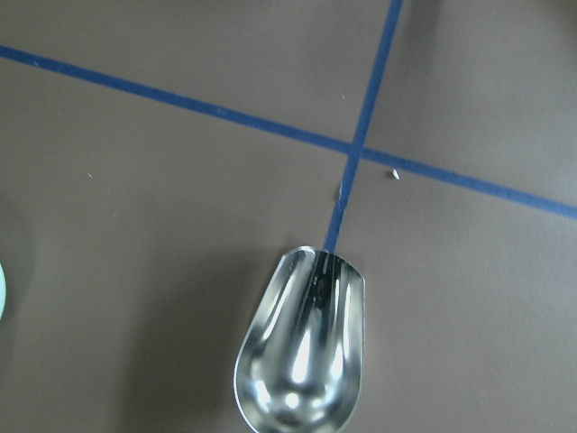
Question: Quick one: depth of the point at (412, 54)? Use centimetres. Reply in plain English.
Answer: The depth is 36.2 centimetres.

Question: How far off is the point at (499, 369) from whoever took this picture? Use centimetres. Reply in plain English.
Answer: About 35.4 centimetres from the camera.

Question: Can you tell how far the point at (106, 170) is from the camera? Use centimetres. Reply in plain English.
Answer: Close to 35.9 centimetres.

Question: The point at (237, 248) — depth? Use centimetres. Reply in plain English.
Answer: Roughly 35.7 centimetres from the viewpoint.

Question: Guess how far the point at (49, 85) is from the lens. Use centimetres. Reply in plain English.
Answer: 36.1 centimetres, roughly.

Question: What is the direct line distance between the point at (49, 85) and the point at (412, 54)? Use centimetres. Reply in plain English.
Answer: Just about 31.7 centimetres.

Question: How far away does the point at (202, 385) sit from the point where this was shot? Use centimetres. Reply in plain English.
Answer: Depth: 35.3 centimetres.

